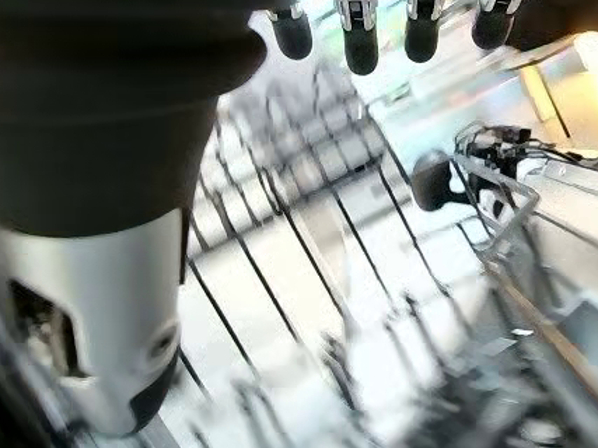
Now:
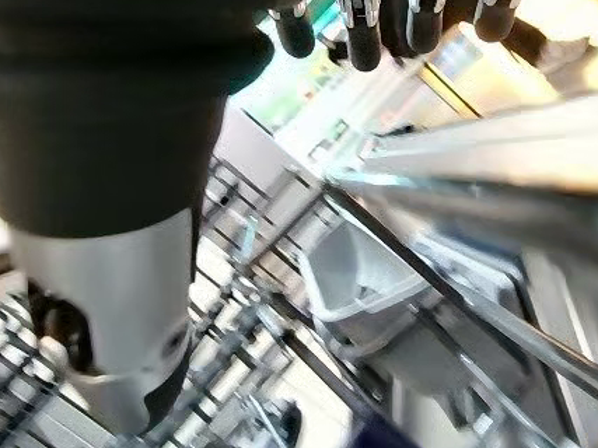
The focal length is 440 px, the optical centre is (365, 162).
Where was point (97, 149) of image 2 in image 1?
on the gripper
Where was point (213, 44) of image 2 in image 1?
on the gripper
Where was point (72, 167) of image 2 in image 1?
on the gripper
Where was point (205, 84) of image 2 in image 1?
on the gripper
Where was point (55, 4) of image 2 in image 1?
on the gripper
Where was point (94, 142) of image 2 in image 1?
on the gripper
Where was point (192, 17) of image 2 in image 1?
on the gripper
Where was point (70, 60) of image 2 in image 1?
on the gripper
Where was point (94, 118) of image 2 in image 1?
on the gripper
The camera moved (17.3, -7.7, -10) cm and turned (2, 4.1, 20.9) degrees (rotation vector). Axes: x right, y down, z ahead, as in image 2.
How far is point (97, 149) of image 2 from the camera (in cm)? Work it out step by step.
In image 1: it moves with the camera, so can't triangulate
Estimated depth ≈ 6.8 cm
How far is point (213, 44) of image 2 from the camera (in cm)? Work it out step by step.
In image 1: it moves with the camera, so can't triangulate
Estimated depth ≈ 6.6 cm
